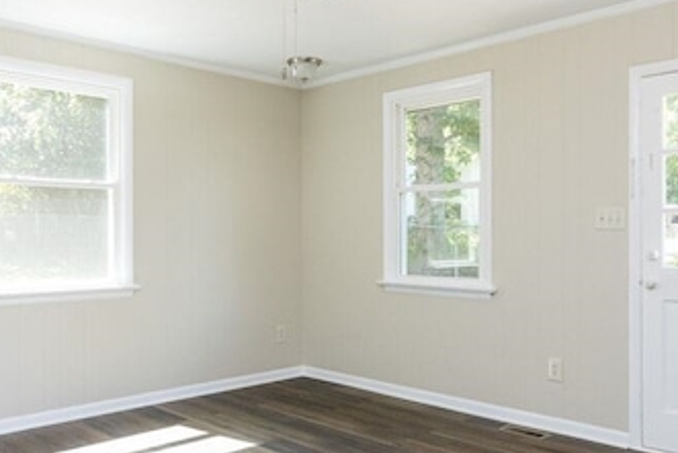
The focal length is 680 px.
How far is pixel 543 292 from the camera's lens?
4.07m

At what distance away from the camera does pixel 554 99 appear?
13.2 ft

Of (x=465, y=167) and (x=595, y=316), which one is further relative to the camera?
(x=465, y=167)

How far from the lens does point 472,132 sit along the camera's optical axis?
4.50m

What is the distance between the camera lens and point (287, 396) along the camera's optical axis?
4843 millimetres

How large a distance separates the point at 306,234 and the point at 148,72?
1788mm

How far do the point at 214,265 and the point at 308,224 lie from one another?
91cm

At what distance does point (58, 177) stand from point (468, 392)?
2956 millimetres

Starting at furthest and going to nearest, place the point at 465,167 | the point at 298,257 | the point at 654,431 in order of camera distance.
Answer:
1. the point at 298,257
2. the point at 465,167
3. the point at 654,431

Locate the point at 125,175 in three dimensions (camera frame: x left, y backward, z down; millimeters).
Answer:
(1416, -4486, -339)

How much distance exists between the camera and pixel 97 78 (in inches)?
172

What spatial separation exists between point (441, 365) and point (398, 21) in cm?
225

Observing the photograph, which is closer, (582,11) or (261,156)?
(582,11)

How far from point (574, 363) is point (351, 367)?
1.83 m

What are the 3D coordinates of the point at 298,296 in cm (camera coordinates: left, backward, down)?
(34, -556, 57)

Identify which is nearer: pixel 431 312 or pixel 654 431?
pixel 654 431

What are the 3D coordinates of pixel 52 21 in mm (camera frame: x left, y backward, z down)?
(1674, -3938, -1194)

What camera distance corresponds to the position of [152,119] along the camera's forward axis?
15.2 feet

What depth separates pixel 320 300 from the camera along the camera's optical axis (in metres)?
5.45

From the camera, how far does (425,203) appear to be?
4.81m

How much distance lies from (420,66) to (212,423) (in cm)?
274

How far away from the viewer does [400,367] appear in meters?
4.86

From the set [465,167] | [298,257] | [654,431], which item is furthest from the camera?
[298,257]
